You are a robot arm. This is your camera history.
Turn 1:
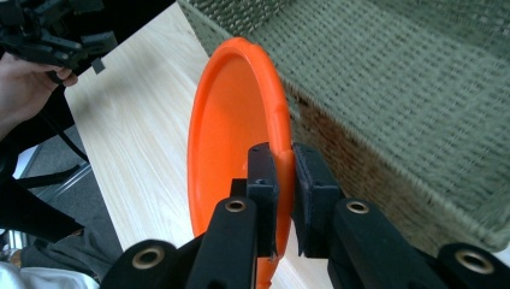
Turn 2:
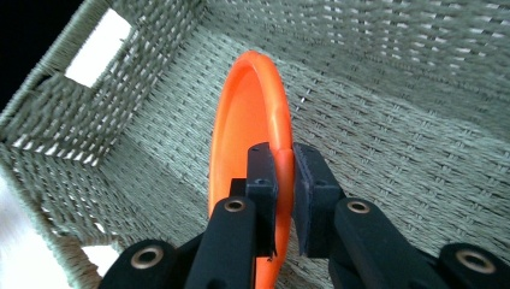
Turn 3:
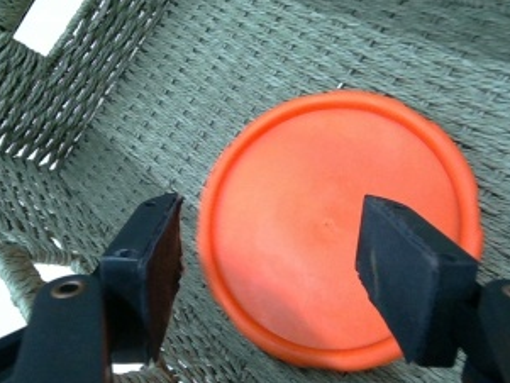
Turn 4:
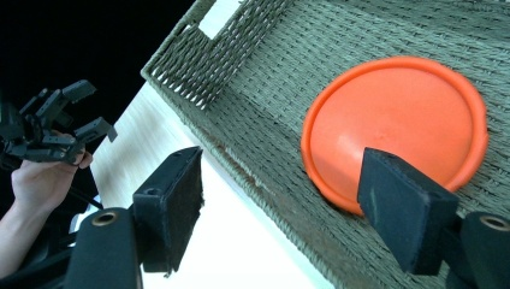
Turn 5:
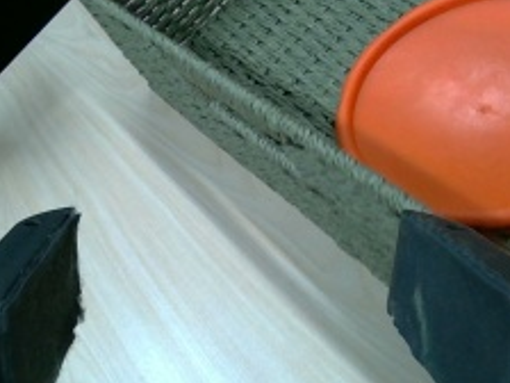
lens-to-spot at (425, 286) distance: 3.8 in
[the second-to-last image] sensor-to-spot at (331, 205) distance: 9.9 in
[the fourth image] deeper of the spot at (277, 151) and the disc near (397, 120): the spot at (277, 151)
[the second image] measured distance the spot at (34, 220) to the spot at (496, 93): 13.4 in
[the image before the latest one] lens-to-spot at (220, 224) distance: 12.6 in
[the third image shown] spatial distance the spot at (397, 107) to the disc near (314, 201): 2.5 in
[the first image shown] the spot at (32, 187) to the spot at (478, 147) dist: 69.0 in
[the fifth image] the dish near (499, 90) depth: 10.9 in
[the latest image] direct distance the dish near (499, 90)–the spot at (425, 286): 8.5 in
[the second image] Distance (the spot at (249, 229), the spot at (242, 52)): 10.5 in
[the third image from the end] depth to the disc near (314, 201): 8.2 in
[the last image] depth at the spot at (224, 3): 16.5 in
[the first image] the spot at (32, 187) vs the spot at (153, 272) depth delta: 50.6 in
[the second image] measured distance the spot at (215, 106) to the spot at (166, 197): 4.4 in
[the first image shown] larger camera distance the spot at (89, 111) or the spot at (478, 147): the spot at (89, 111)
